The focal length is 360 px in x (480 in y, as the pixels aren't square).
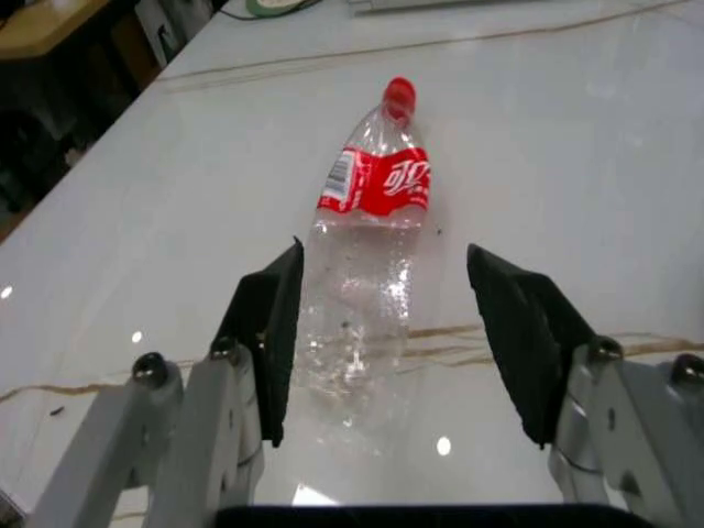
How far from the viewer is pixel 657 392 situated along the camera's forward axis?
67 millimetres

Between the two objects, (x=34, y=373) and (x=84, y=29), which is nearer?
(x=34, y=373)

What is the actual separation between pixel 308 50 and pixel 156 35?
242.2 centimetres

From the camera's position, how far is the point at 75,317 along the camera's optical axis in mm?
323

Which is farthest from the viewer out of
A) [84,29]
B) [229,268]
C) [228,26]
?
[84,29]

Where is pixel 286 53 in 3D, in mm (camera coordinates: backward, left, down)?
(-488, 87, -215)

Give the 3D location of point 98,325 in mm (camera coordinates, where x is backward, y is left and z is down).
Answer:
(-310, 221, 40)

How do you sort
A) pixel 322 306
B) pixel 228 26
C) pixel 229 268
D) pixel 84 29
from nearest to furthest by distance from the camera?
1. pixel 322 306
2. pixel 229 268
3. pixel 228 26
4. pixel 84 29

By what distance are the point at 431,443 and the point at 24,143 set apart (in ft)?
8.10

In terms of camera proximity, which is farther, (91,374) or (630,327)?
(91,374)

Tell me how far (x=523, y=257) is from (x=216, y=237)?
0.26 meters

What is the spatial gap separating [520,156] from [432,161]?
2.74 inches

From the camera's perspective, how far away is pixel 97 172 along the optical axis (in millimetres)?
452

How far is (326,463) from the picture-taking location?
0.673 feet

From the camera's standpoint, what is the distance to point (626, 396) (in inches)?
2.66

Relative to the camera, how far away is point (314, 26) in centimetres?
50.7

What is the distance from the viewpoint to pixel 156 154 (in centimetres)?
43.7

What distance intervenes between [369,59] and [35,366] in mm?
402

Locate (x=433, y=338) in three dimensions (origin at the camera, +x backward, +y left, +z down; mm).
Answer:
(-228, -53, 35)

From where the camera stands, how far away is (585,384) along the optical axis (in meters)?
0.08

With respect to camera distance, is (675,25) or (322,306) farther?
(675,25)

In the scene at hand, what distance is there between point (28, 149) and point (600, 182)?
2.51m

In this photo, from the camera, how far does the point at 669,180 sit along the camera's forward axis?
24.3 cm
